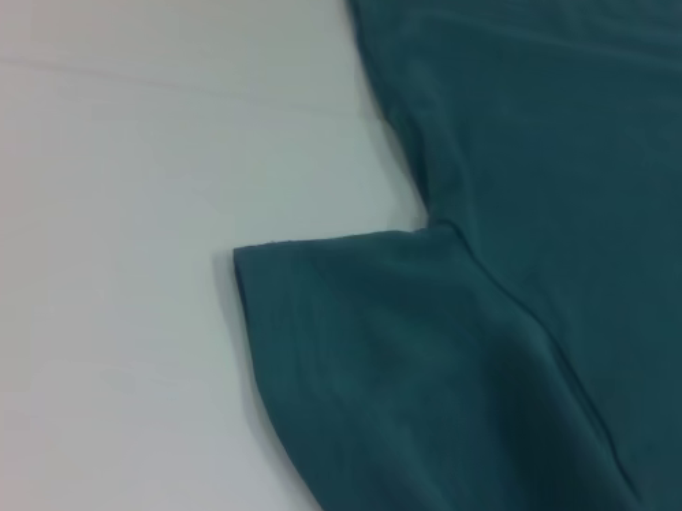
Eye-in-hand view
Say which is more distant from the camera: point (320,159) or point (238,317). Point (320,159)
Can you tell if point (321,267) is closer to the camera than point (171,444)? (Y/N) N
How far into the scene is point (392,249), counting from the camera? 0.307 metres
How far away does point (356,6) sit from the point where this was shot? 0.441 metres
